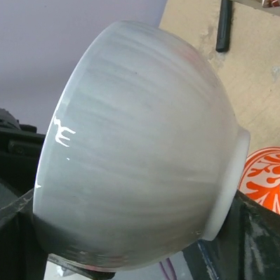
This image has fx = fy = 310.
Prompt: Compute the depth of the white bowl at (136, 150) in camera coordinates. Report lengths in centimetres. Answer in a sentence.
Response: The white bowl at (136, 150) is at a depth of 9.5cm.

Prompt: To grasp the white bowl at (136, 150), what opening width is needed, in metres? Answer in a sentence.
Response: A grasp on the white bowl at (136, 150) requires a jaw opening of about 0.068m.

